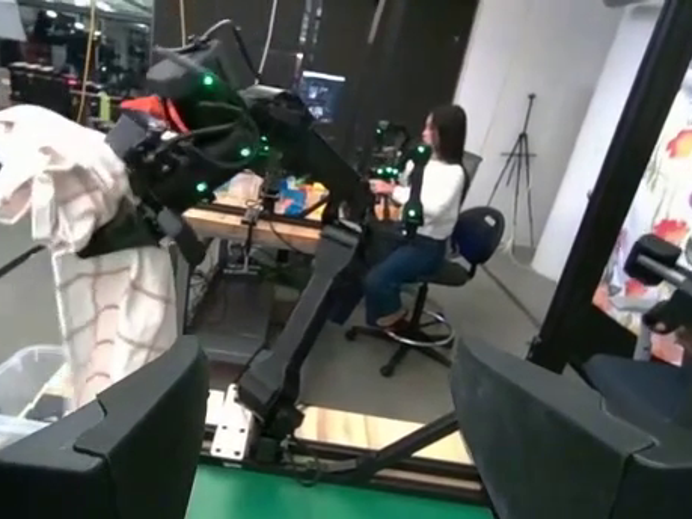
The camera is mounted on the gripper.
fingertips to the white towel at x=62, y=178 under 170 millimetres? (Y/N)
N.
